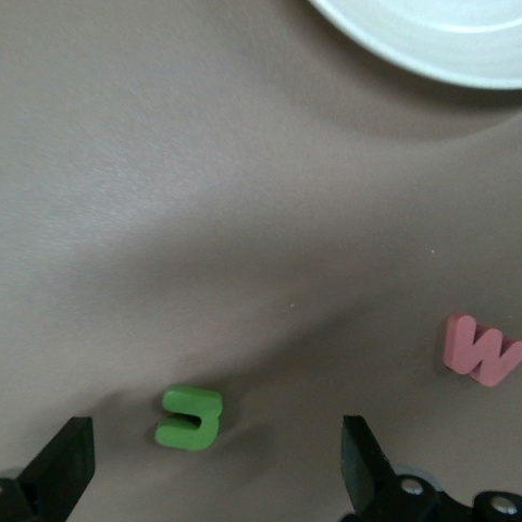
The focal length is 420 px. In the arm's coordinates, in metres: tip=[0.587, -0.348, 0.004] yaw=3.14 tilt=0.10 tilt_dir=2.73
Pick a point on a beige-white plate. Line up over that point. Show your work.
Beige-white plate: pixel (459, 49)
Going straight down, the gripper lands at: (218, 419)
Gap right in the image: about 0.098 m
Gap up in the image: about 0.143 m
Image right, in the arm's axes = (cos(yaw), sin(yaw)) = (cos(3.14), sin(3.14)) = (-1.000, 0.002)
Image up, in the arm's axes = (-sin(yaw), cos(yaw)) = (-0.002, -1.000)
Move = gap right * image right + gap up * image up = 0.098 * (-1.000, 0.002) + 0.143 * (-0.002, -1.000) = (-0.098, -0.143) m
Goal = tip + move = (0.587, -0.348) + (-0.098, -0.143) = (0.489, -0.491) m
Length of the move = sqrt((-0.098)^2 + (-0.143)^2) = 0.173 m
Lined up to begin with (within 0.02 m)? 0.173 >= 0.02, so no
